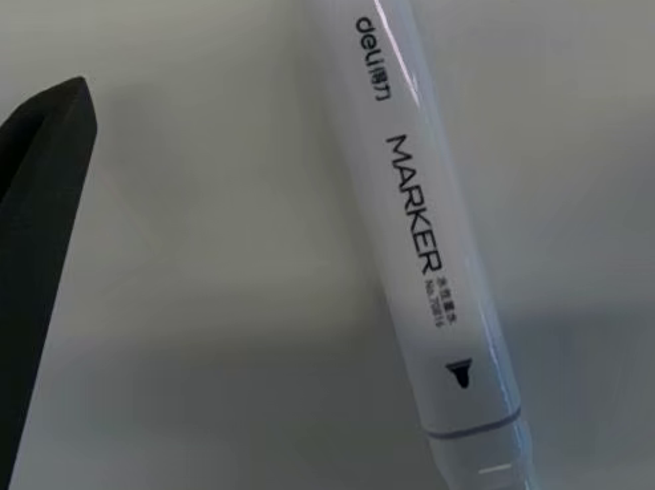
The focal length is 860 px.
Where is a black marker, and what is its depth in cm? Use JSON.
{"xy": [393, 179], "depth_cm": 12.6}
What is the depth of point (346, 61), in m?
0.125
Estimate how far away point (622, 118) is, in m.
0.139
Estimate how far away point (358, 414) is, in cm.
14.6
